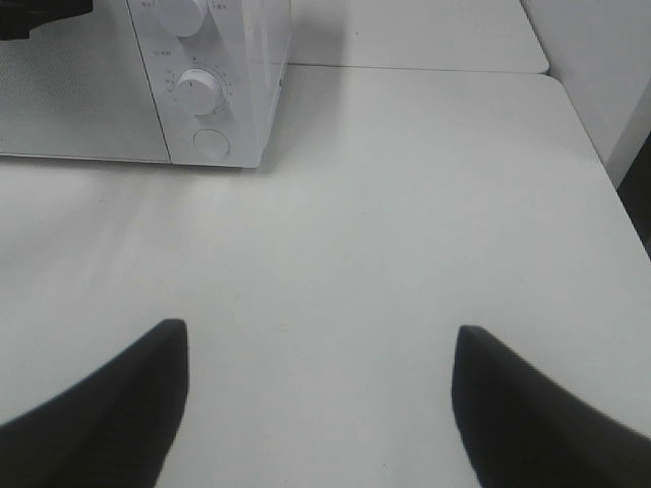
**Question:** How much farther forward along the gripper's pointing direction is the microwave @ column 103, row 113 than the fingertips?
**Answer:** 39.8 centimetres along the approach axis.

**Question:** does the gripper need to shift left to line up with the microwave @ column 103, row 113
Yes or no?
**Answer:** yes

